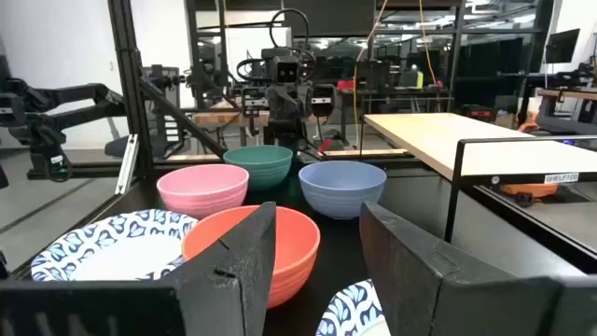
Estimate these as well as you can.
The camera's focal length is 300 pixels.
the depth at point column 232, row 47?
3.71 m
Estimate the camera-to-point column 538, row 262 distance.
0.39 m
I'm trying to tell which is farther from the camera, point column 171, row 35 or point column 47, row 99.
point column 171, row 35
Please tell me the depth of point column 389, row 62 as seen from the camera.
3.83 m
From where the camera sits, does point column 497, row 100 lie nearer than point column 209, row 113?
no
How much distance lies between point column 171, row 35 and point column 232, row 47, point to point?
0.70 m
